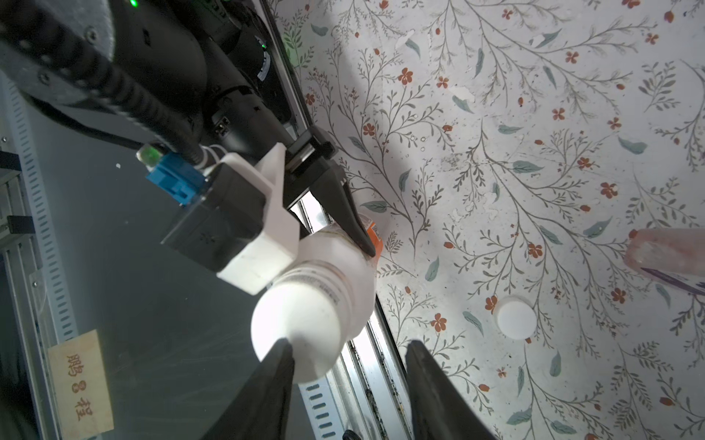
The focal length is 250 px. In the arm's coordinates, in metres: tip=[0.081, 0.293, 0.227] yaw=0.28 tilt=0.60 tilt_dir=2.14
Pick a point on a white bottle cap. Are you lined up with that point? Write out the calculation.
White bottle cap: at (302, 310)
Going straight down, the gripper lands at: (384, 279)
Offset right in the picture ≈ -0.023 m
Offset up in the picture ≈ 0.014 m, ignoring height (the point only appears below the landing spot because of the viewpoint)
Picture right, in the arm's axes = (cos(yaw), sin(yaw)) = (cos(0.28), sin(0.28)) = (0.961, 0.276)
Picture up, in the arm's axes = (-sin(yaw), cos(yaw)) = (-0.276, 0.961)
Move = offset right × picture right + offset up × picture up = -0.023 × (0.961, 0.276) + 0.014 × (-0.276, 0.961) = (-0.026, 0.007) m
Target = tip + move = (0.081, 0.293) + (-0.026, 0.007) = (0.055, 0.300) m
Distance to move = √((-0.026)² + 0.007²) = 0.027 m
Lined up (within 0.02 m)? 0.027 ≥ 0.02, so no
